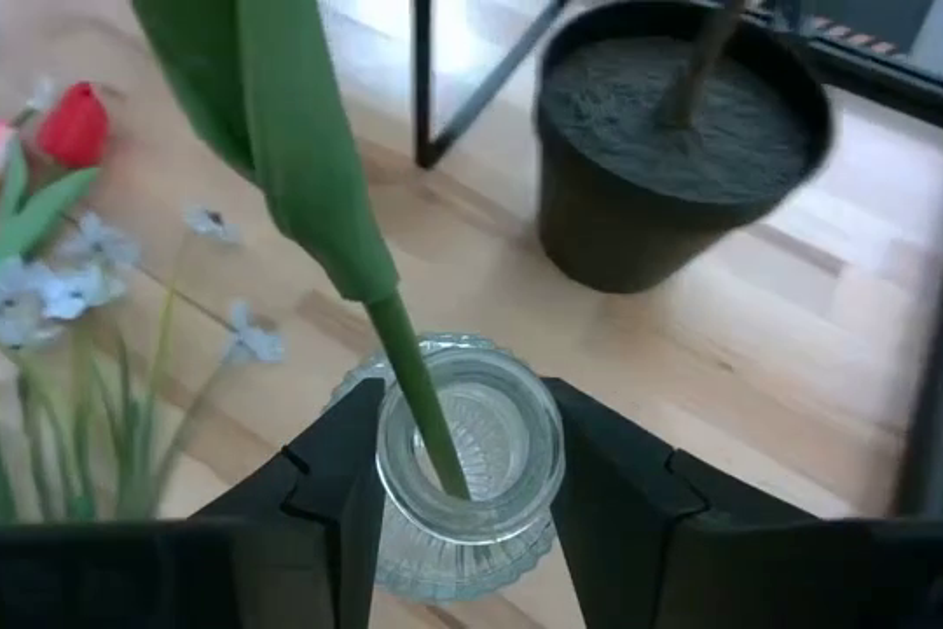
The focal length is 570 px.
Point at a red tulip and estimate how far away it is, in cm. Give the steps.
Pixel: (72, 131)
Opposite edges: (56, 161), (99, 102)
Size in pixels = √((99 - 56)² + (161 - 102)²) = 73 px
True size ≈ 4.2 cm
Depth = focal length × true size / size in pixels = 570 × 4.2 / 73 = 32.8 cm
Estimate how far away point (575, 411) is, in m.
0.09
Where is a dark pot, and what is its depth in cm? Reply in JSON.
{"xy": [624, 233], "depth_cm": 24.2}
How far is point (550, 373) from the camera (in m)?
0.29
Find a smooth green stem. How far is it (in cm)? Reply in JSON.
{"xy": [386, 313], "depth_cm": 8.0}
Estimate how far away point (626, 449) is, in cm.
7.6
